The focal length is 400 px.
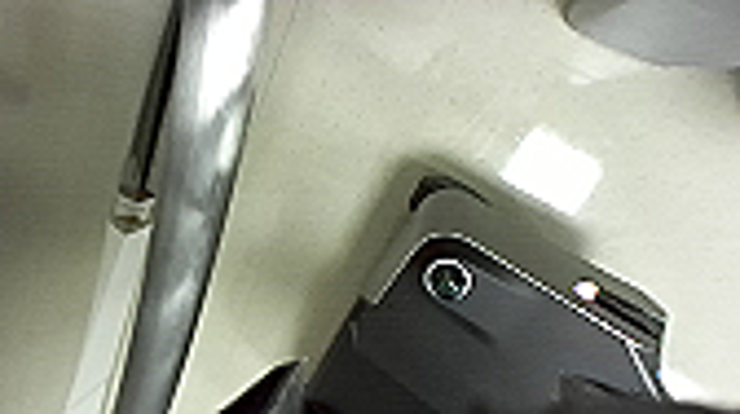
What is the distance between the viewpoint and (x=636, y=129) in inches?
25.73

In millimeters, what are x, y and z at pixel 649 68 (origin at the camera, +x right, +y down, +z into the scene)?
(443, -220, 627)

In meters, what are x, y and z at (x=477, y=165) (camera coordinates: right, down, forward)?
(0.197, -0.076, 0.722)

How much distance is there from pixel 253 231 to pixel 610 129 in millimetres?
707

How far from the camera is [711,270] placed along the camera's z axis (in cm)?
68.1

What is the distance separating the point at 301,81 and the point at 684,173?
2.235 ft

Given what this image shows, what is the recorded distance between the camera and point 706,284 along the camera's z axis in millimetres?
687

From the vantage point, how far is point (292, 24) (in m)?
0.732

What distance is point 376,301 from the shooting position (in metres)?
0.522

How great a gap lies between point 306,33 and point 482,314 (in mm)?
574

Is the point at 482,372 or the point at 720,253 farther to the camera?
the point at 720,253

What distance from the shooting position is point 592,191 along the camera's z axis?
2.267 ft

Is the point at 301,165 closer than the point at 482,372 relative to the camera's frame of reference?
No

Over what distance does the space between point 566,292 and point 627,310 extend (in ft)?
0.319

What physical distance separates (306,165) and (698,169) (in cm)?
68.0

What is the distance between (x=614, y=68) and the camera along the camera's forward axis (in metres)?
0.639

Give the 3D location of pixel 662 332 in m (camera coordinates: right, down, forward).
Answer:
(0.351, 0.151, 0.475)

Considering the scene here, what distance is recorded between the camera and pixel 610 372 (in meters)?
0.453

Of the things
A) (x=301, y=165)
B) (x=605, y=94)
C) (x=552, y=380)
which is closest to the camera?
(x=552, y=380)

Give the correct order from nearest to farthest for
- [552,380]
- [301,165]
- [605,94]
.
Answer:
[552,380]
[605,94]
[301,165]

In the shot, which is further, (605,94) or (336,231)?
(336,231)

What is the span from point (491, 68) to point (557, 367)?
476mm

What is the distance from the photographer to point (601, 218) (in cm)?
70.0
